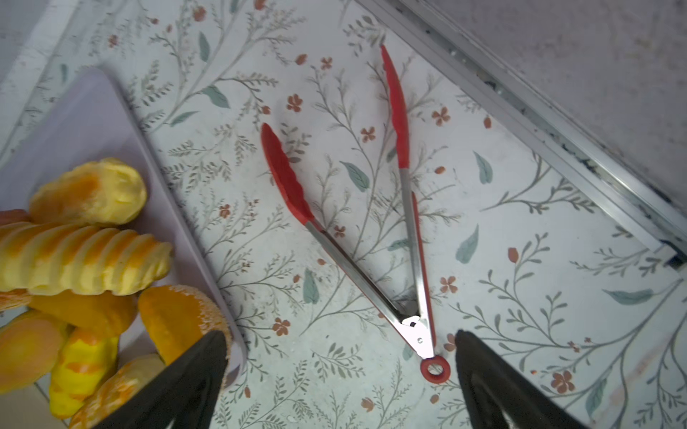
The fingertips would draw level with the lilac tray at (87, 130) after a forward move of 10in.
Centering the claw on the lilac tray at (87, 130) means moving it 12in to the left and 1in up.
